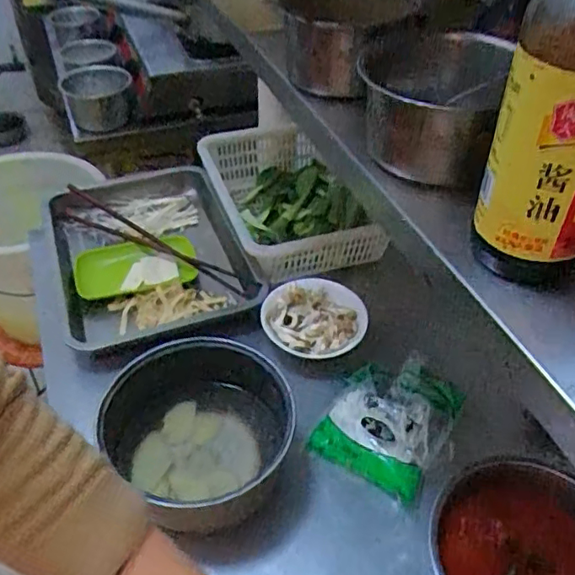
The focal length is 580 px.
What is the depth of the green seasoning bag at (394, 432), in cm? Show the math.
Edge pixels: (428, 369), (354, 474)
True size ≈ 15.8 cm
Apparent size = √((428 − 354)² + (474 − 369)²) = 128 px
Distance = focal length × true size / apparent size = 580 × 15.8 / 128 = 71.6 cm
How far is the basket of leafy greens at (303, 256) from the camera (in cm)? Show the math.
Edge pixels: (256, 127), (326, 272)
True size ≈ 27.1 cm
Apparent size = √((326 − 256)² + (272 − 127)²) = 161 px
Distance = focal length × true size / apparent size = 580 × 27.1 / 161 = 97.6 cm
